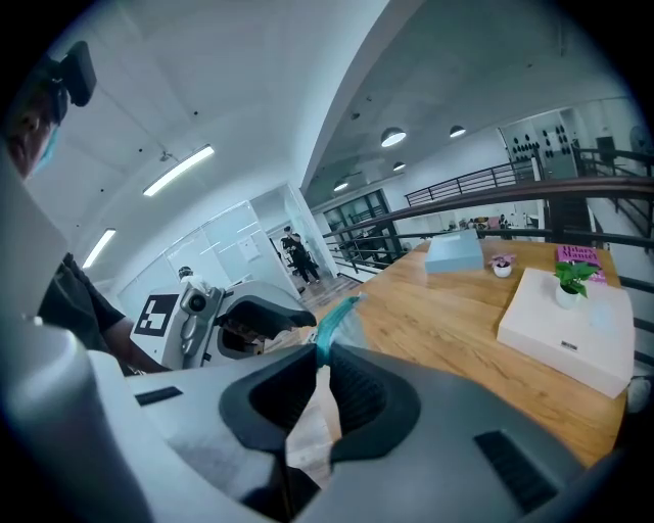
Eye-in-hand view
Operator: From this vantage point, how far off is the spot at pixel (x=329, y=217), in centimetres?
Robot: 622.9
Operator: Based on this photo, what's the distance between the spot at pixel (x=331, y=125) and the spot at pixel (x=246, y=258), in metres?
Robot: 2.633
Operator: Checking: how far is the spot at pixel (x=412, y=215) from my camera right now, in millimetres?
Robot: 1089
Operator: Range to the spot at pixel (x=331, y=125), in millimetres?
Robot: 1307
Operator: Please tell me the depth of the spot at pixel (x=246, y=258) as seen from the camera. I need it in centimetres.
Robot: 286.1
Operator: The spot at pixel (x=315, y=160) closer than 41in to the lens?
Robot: no
